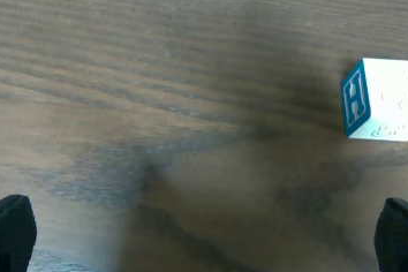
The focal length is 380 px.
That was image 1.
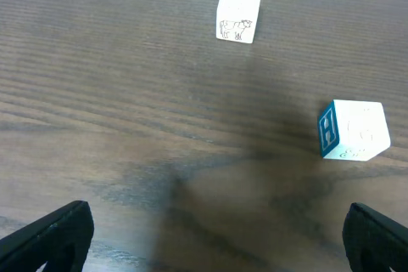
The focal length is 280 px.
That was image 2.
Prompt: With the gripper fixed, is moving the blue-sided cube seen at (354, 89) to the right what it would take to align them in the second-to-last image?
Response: no

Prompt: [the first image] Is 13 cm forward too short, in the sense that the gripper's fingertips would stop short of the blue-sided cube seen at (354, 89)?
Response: no

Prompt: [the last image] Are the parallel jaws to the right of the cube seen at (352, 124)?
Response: no

